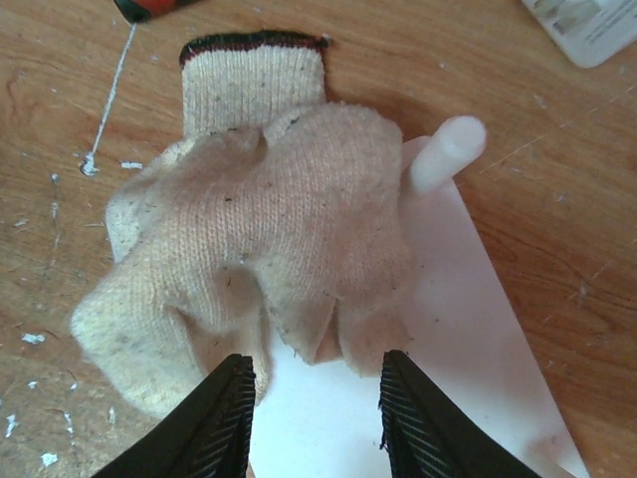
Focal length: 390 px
How far away from the viewer does the crumpled knitted work glove seen at column 258, row 239 sit?

10.1cm

Judging from the image, how far is the crumpled knitted work glove seen at column 258, row 239 from the spot at column 340, row 243?

2.5cm

What depth does the camera see the spot at column 93, row 212 at?

17.2cm

Tell me how far into the scene the spot at column 523, row 122 sits, measured from the camera.

18.5cm

How much further away from here is the spot at column 488, row 104 than the spot at column 340, row 243?

7.4cm

Less than 26cm from the camera: is that where the spot at column 278, row 271 is? Reply YES or NO.

YES

Estimate the true distance between the spot at column 203, row 136 and the spot at column 93, row 212.

6.3cm

